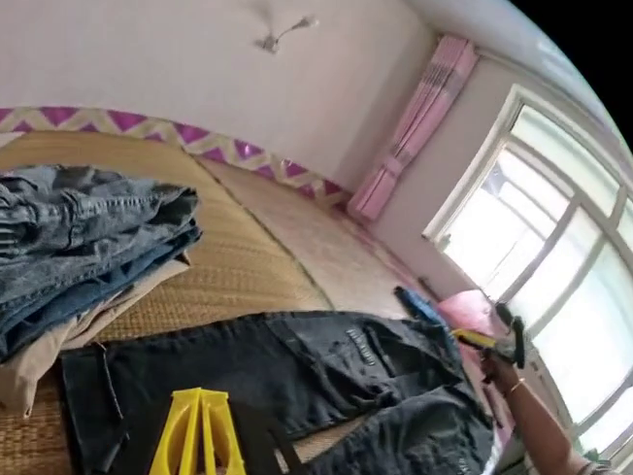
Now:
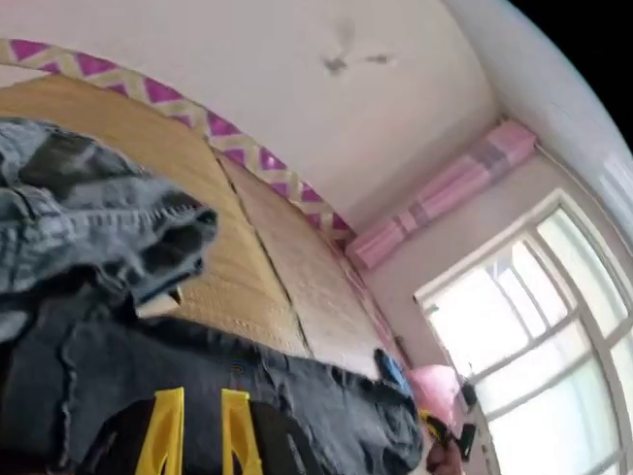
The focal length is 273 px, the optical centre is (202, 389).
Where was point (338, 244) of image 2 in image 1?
[337, 207]
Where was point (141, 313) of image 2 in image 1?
[160, 275]
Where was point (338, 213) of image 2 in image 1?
[327, 178]
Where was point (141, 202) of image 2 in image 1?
[137, 192]
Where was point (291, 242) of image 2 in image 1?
[285, 213]
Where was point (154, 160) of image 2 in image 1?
[140, 171]
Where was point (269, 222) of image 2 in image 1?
[260, 201]
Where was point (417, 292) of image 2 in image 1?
[426, 230]
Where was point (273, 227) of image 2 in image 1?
[264, 204]
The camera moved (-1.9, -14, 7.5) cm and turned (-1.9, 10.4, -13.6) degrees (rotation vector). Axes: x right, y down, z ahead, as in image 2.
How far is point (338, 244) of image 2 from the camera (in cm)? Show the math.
Match in image 1: (337, 207)
Lens distortion: too large to triangulate
Estimated depth ≈ 251.4 cm
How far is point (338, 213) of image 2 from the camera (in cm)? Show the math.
Match in image 1: (327, 178)
Lens distortion: too large to triangulate
Estimated depth ≈ 218.4 cm
